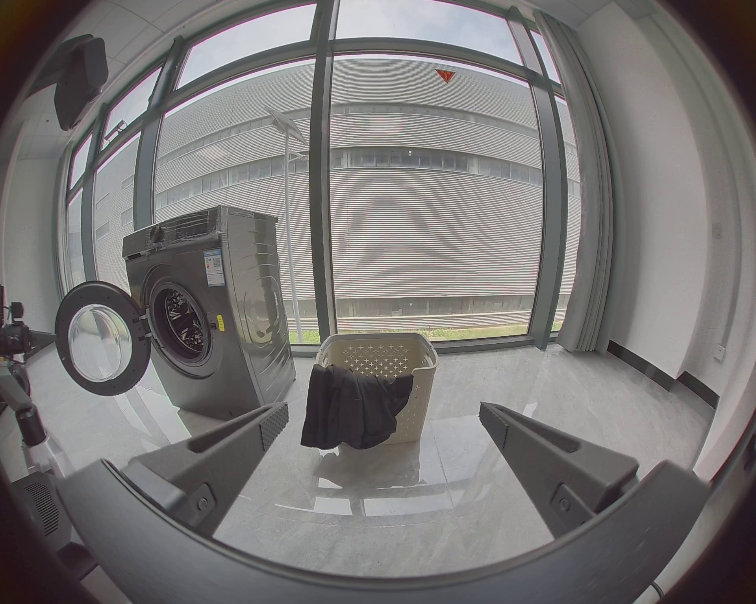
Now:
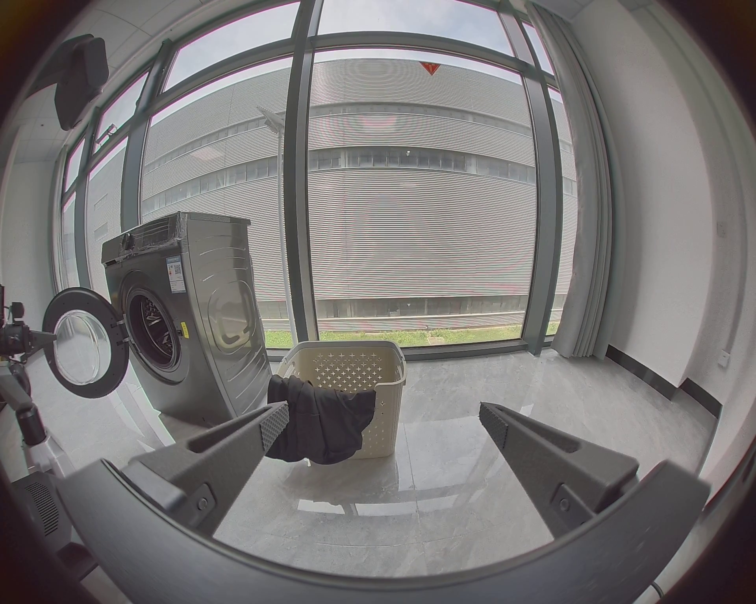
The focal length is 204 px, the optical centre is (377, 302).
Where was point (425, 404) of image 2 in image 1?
[444, 393]
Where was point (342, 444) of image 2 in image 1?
[380, 428]
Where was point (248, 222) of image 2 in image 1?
[275, 219]
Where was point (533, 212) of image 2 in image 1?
[539, 215]
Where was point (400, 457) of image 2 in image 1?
[426, 441]
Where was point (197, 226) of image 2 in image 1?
[234, 220]
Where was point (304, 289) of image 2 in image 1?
[327, 286]
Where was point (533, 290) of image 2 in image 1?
[539, 289]
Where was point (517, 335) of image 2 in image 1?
[524, 331]
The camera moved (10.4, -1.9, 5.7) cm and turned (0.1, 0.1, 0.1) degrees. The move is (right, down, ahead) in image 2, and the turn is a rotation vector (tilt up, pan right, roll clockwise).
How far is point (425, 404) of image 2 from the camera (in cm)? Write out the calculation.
Same point in image 1: (444, 393)
Lens distortion: too large to triangulate
Depth by eye: about 86.2 cm
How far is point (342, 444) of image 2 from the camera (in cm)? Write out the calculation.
Same point in image 1: (380, 428)
Lens distortion: too large to triangulate
Depth by eye: about 49.1 cm
